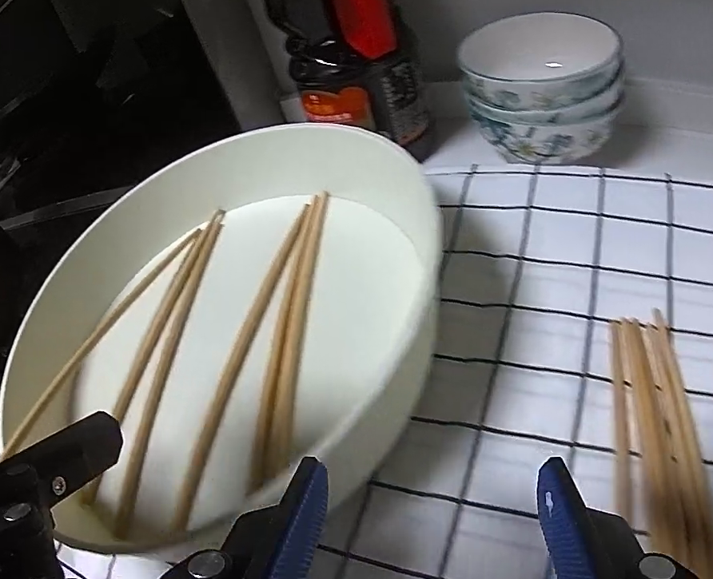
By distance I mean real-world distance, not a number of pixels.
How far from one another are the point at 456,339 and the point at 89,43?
1.454ft

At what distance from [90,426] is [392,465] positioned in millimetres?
148

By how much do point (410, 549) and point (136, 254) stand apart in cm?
30.1

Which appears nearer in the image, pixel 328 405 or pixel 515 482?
pixel 515 482

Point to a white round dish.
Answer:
(405, 230)

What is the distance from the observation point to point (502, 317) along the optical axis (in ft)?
0.89

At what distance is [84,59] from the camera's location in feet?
1.34

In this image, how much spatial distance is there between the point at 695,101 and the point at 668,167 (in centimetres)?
8.0

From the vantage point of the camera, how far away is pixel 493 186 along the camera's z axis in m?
0.33

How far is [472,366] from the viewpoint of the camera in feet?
0.84

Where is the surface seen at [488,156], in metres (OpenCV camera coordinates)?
(0.102, -0.109, 0.376)

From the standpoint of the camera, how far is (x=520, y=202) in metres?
0.31

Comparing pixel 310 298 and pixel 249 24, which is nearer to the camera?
pixel 310 298

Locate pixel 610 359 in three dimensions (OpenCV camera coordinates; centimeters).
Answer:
(13.3, 3.5, 23.3)

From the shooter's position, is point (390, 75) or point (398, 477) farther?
point (390, 75)

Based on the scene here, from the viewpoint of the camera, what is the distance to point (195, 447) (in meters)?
0.24

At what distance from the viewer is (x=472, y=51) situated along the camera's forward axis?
1.054 ft

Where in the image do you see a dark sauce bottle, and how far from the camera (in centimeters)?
(348, 22), 31.3 centimeters

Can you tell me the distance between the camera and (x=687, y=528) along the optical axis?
0.16 metres
